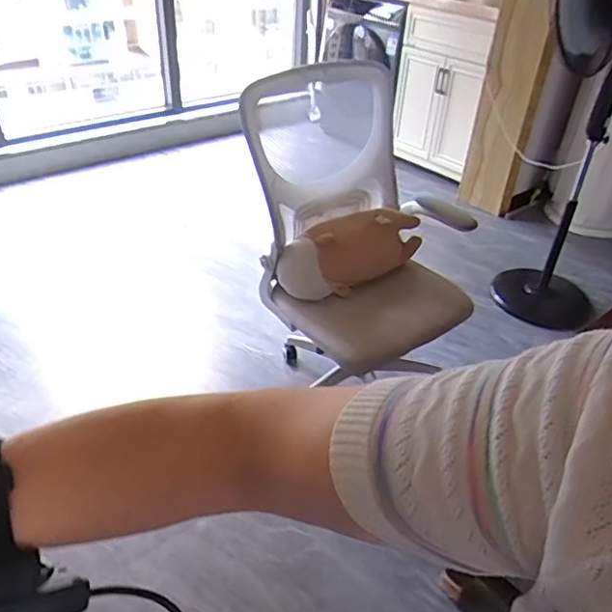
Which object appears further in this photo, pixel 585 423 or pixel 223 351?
pixel 223 351

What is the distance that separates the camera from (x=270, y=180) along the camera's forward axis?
1436 millimetres

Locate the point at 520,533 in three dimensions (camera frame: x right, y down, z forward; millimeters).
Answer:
(77, 81, 201)

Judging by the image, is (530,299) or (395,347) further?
(530,299)

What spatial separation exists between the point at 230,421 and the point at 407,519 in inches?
4.09

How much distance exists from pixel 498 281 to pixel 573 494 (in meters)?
2.205

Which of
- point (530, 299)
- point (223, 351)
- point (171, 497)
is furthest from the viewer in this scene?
point (530, 299)

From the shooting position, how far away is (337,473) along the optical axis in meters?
0.241

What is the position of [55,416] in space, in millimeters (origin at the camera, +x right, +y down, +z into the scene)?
(-719, 317, 1620)

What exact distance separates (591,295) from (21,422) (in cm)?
221.6

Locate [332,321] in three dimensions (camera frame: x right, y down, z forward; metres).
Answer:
(0.067, 0.040, 1.423)

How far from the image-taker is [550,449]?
0.624ft

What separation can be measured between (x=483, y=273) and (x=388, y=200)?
33.36 inches

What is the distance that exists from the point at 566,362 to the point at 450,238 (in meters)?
2.346

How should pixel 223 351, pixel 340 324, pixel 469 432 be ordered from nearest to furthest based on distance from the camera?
pixel 469 432, pixel 340 324, pixel 223 351

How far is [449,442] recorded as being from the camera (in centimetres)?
21.5

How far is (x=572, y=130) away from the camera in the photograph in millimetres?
1890

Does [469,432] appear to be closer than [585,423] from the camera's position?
No

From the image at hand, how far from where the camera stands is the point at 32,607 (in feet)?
0.879

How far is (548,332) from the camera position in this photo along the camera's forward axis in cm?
216.4

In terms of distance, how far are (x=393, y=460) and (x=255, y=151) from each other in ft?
4.073

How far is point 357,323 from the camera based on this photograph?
144.9 centimetres

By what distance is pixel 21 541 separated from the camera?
0.271 metres
